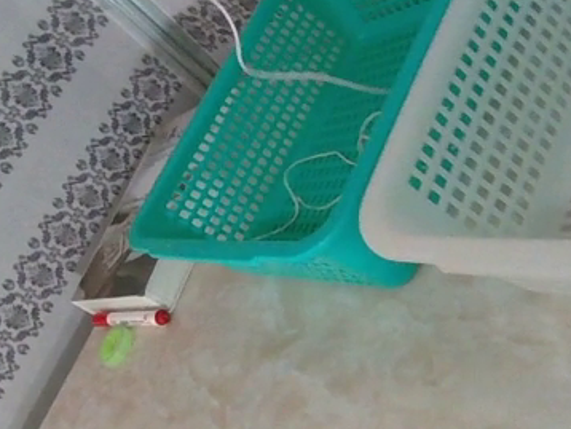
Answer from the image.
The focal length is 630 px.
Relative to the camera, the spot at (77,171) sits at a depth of 80 cm.
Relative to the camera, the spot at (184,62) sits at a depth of 88 cm.
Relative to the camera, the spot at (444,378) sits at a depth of 36 cm.
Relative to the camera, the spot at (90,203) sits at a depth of 81 cm.
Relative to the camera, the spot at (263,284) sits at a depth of 54 cm.
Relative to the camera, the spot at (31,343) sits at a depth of 75 cm.
